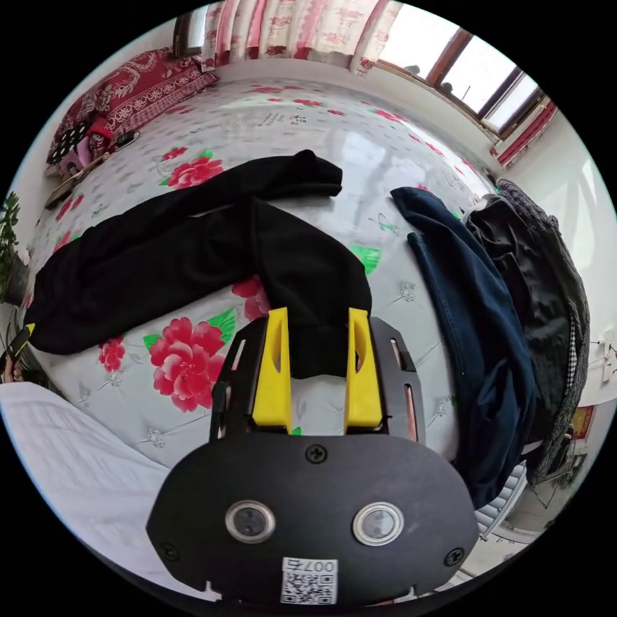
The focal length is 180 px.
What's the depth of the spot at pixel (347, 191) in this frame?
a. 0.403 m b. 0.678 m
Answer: a. 0.403 m
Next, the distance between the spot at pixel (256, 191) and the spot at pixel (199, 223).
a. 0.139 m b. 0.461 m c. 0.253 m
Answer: a. 0.139 m
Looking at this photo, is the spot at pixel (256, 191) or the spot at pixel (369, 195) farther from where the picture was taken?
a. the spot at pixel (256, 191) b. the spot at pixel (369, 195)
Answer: b. the spot at pixel (369, 195)
